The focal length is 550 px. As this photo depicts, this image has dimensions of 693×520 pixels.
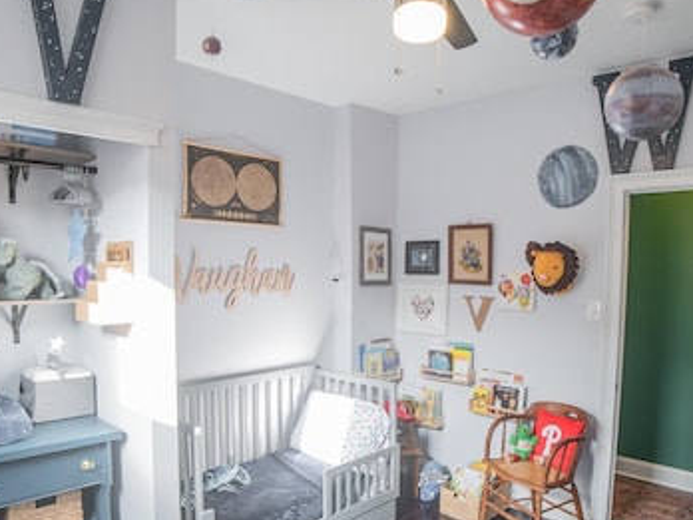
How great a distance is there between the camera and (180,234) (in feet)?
9.90

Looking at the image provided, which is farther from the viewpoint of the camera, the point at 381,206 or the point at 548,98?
the point at 381,206

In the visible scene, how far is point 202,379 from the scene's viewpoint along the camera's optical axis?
3108mm

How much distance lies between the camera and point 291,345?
3.57 m

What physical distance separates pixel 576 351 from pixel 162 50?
2.59m

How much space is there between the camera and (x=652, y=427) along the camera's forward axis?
12.6 feet

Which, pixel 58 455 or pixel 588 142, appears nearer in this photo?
pixel 58 455

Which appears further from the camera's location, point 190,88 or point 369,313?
point 369,313

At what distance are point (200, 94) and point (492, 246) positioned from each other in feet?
6.37

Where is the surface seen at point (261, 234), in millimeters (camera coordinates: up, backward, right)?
(144, -3404, -514)

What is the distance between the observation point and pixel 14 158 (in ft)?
7.51

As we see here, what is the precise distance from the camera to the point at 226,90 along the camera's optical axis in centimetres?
325

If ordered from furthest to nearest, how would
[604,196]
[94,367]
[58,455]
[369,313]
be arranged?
1. [369,313]
2. [604,196]
3. [94,367]
4. [58,455]

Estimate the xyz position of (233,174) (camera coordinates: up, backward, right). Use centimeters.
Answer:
(48, -324, -64)

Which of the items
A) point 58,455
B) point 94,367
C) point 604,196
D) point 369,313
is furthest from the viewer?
point 369,313

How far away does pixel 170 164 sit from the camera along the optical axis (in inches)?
86.7

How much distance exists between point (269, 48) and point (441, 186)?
1.48 meters

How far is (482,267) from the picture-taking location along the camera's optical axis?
3.50 m

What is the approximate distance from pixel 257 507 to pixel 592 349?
2.01 metres

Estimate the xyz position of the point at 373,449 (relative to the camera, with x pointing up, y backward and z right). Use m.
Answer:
(-1.10, -3.07, 0.16)

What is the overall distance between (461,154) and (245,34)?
159 centimetres

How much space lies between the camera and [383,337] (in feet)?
12.8

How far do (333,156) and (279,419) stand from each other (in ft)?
5.85
